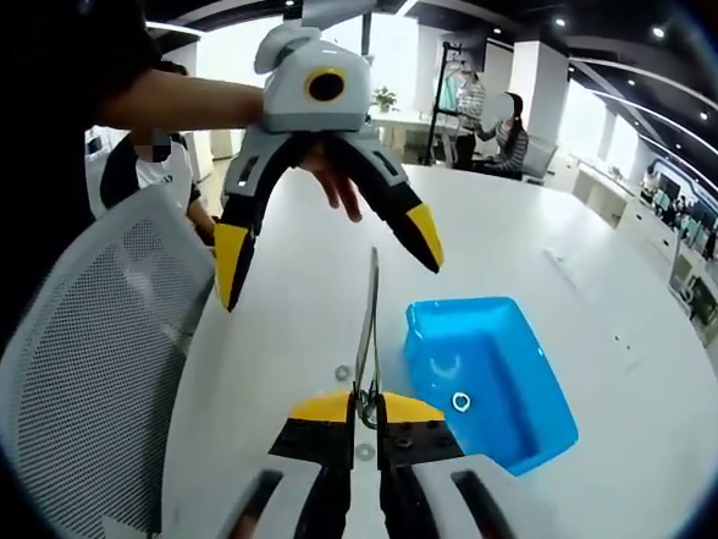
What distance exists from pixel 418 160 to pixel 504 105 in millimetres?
1187

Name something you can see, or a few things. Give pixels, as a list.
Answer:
- tweezers (370, 322)

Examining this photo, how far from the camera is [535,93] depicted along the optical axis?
254.1 cm

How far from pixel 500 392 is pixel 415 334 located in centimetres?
11.3

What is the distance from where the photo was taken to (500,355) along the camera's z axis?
0.24 meters

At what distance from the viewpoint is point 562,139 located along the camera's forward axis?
9.758 feet

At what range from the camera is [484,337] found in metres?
0.26

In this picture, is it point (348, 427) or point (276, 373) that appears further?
point (276, 373)

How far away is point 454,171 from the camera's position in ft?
2.45

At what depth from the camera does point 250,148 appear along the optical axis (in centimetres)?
15.4

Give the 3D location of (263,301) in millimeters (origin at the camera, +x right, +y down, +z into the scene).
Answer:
(-115, 37, 292)

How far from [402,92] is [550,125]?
2.50 metres

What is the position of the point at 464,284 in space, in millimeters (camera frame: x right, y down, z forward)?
(144, 19, 331)

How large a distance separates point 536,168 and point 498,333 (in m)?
2.26

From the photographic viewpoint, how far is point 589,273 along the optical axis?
14.60 inches

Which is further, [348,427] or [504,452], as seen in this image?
[504,452]

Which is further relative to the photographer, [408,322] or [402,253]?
[402,253]

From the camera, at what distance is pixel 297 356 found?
9.37 inches
